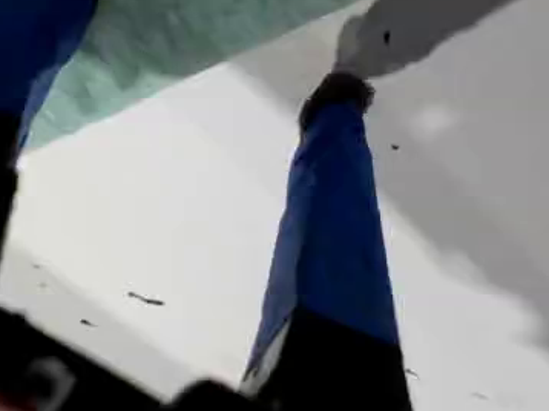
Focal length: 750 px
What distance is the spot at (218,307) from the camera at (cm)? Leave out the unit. 22.4
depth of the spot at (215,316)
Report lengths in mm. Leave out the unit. 228
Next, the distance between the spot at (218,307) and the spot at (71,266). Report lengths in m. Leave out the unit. 0.045
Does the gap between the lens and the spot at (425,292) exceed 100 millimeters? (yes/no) yes
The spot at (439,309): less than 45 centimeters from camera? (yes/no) yes
